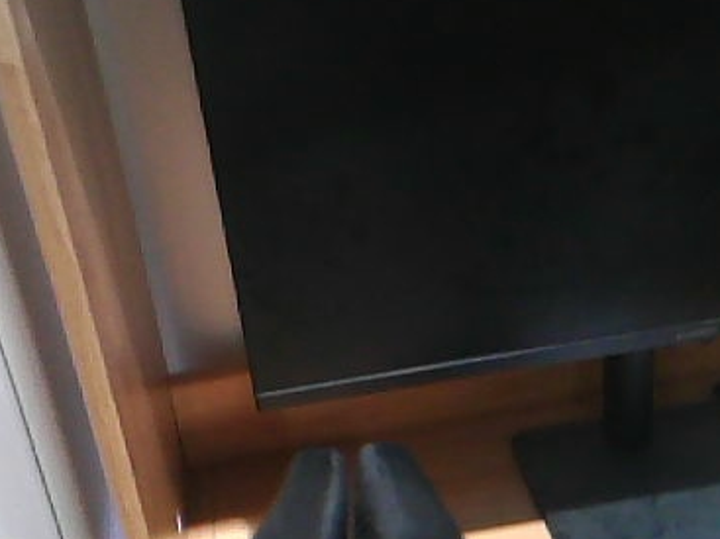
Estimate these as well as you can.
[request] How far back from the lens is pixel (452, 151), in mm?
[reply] 503
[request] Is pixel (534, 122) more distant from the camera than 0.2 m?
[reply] yep
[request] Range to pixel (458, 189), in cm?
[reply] 51.2
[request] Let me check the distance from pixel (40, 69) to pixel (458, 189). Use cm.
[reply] 21.5
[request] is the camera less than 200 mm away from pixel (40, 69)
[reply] nope
